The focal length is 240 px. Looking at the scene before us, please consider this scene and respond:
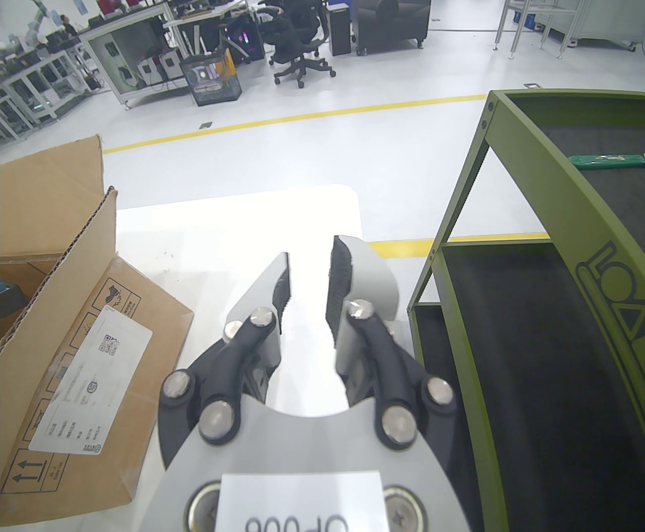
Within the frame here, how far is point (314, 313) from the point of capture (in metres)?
0.346

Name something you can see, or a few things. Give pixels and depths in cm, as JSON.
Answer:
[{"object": "green metal cart", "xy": [505, 200], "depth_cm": 119.2}]

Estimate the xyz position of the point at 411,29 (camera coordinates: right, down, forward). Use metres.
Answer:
(1.118, -2.538, 2.489)

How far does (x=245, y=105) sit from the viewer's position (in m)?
2.404

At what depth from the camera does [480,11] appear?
3395 mm

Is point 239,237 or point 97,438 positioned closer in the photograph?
point 97,438

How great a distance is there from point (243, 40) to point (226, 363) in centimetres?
431.3

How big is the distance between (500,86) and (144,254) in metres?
2.877

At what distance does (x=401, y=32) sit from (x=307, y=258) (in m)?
3.445

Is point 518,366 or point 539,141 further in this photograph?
point 518,366

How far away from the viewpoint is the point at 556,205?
0.708 ft

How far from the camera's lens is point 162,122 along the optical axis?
2493 millimetres

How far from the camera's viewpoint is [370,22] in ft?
8.016

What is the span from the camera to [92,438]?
8.48 inches

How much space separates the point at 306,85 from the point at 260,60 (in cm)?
143.8

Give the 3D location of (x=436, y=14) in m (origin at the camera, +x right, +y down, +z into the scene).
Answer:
(1.980, -3.841, 3.448)

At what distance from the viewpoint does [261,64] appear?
10.453 ft

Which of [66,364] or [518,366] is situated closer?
[66,364]
